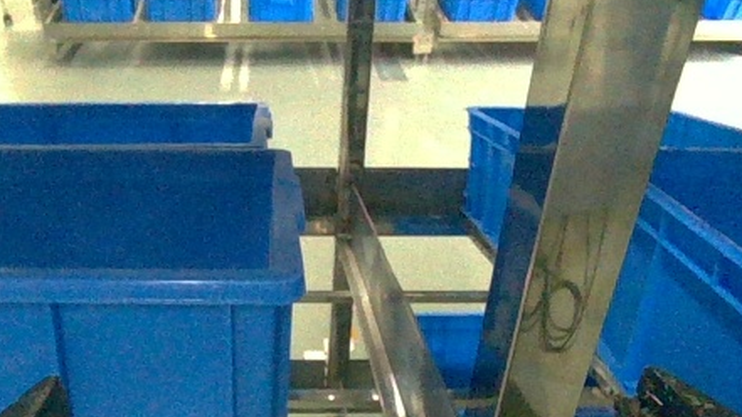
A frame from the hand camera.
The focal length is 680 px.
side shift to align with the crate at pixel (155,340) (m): 0.085 to the left
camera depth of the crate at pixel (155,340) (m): 0.386
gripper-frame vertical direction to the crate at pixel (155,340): down
